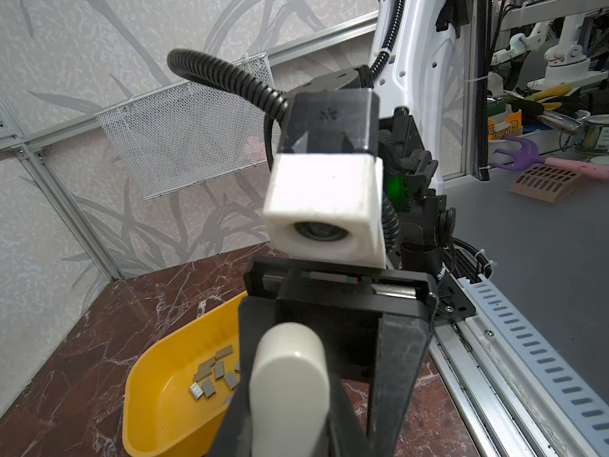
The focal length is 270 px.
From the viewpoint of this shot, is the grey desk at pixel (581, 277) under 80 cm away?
yes
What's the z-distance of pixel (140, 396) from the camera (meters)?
0.369 m
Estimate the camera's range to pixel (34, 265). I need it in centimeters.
60.2 cm
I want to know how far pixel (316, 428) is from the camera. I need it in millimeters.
73 mm
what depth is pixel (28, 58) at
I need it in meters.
0.560 m
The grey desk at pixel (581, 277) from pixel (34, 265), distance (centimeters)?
102.6 cm
